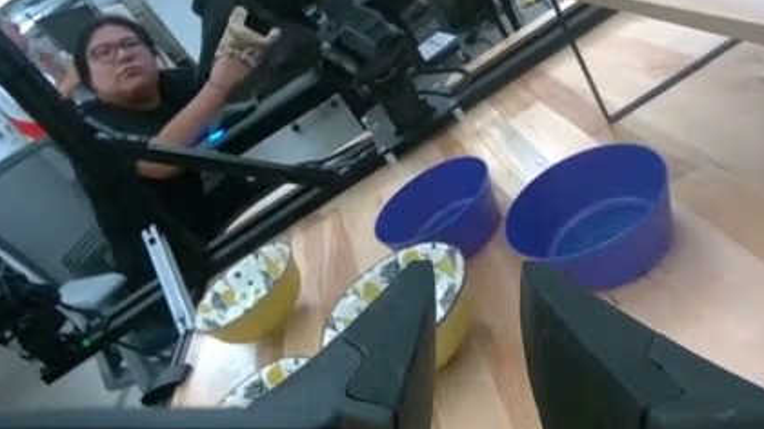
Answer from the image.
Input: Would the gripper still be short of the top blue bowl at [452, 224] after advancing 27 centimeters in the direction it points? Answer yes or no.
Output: Yes.
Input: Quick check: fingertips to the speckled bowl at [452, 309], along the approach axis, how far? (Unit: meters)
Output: 0.234 meters.
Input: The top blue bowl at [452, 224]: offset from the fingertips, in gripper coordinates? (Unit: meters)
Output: 0.016 meters to the right, 0.155 meters down, 0.360 meters forward.
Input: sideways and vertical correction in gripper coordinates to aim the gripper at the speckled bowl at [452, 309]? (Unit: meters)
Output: 0.010 meters to the right, 0.158 meters down.
